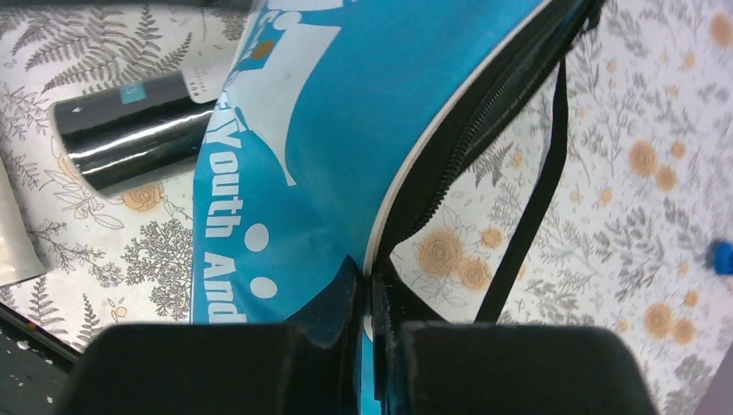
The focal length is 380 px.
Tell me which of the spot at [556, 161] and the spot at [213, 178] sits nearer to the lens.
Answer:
spot at [213, 178]
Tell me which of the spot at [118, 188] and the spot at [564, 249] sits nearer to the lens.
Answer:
spot at [118, 188]
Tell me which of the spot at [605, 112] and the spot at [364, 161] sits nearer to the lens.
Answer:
spot at [364, 161]
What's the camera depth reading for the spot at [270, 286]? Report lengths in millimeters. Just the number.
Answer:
153
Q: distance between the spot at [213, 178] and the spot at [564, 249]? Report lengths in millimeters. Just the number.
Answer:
351
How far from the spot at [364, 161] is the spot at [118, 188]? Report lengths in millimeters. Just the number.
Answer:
200
